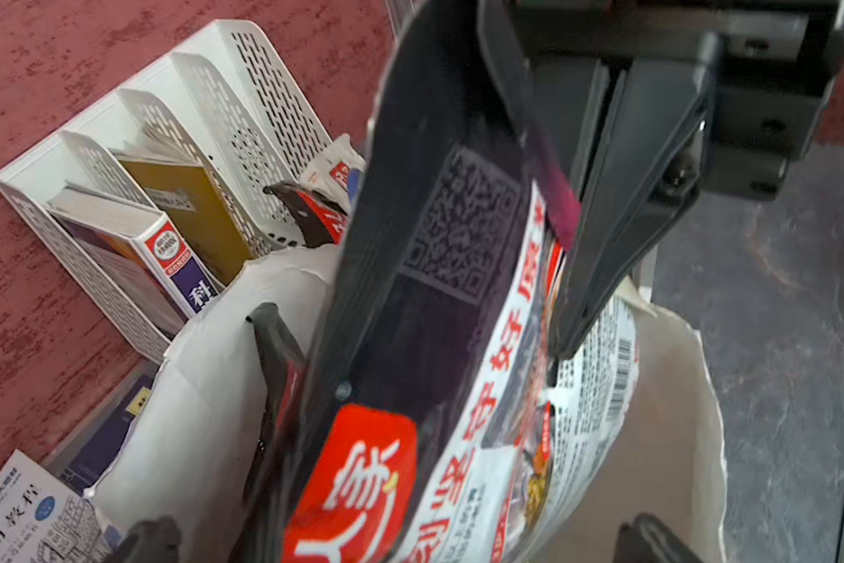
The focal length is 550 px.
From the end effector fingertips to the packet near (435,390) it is 3cm.
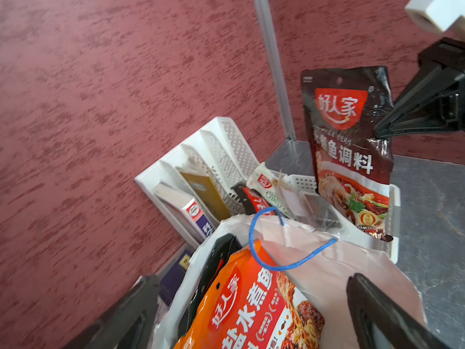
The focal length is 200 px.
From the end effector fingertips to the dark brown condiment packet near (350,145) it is 23cm.
